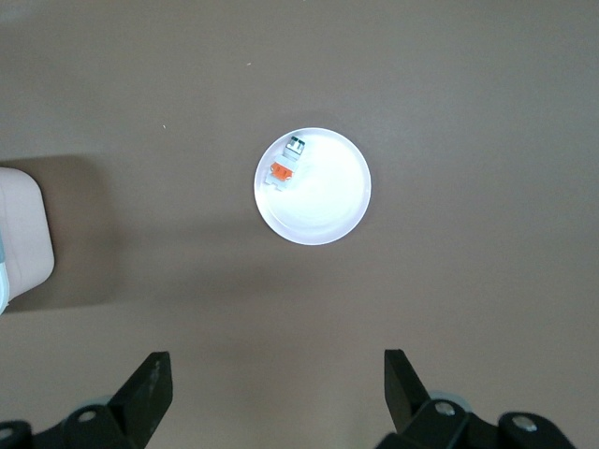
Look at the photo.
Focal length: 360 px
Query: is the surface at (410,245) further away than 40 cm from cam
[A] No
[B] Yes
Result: B
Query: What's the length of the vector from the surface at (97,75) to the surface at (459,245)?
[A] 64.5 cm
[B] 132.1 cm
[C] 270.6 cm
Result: A
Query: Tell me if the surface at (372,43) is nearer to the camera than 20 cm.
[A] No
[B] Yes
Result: A
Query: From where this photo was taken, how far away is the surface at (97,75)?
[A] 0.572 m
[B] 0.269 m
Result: A
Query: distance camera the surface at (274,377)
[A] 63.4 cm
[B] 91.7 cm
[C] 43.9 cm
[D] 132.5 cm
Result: A
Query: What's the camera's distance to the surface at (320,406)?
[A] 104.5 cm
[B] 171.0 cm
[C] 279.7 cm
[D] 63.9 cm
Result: D
